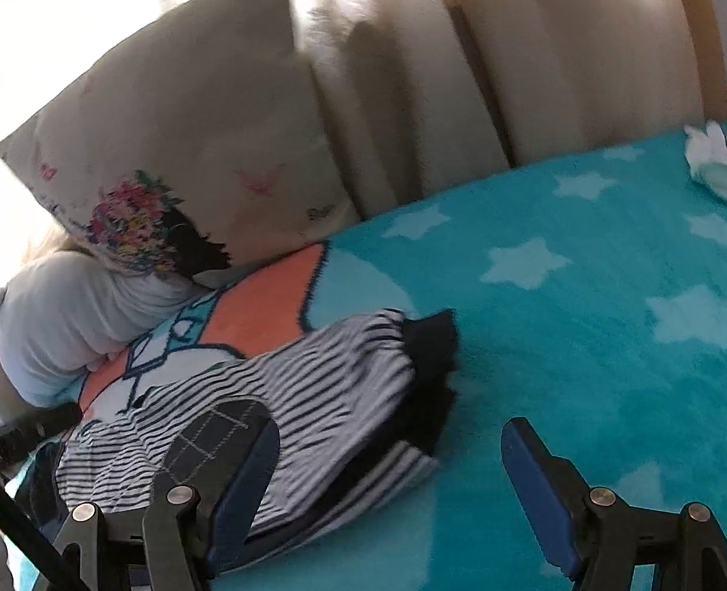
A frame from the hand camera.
**Range to pixel column 344, row 20? Use a full sentence.**
Pixel column 344, row 20 appears at a camera distance of 0.266 m.

**what is distance between the pants at column 302, row 419 and pixel column 151, row 193
Use a full sentence.**
Measured in 3D, the distance from the pants at column 302, row 419 to pixel column 151, row 193 is 0.233 m.

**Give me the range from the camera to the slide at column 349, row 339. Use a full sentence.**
I can't tell, because I don't see any slide.

